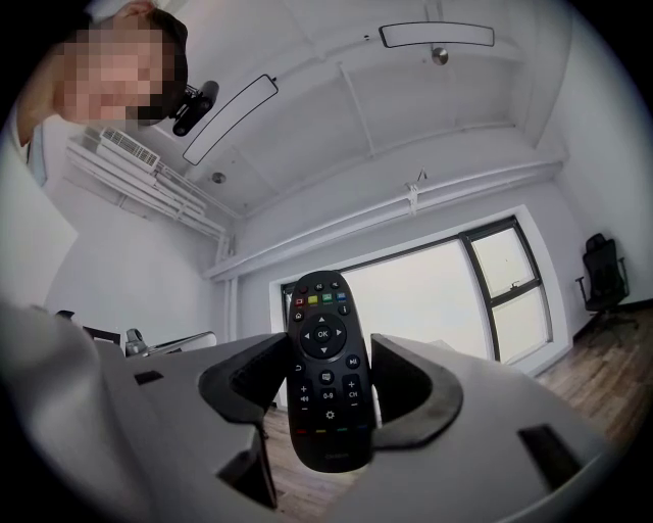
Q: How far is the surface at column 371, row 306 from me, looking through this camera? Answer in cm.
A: Looks like 179.0 cm.
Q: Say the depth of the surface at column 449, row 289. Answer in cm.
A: About 147.1 cm from the camera.
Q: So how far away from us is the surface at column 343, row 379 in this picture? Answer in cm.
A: It's about 8.5 cm away.
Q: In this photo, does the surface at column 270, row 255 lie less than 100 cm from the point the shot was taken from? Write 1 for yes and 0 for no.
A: 0
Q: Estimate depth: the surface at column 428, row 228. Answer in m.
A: The camera is 1.448 m from the surface at column 428, row 228.
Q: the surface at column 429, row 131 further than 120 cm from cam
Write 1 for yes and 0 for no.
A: 1
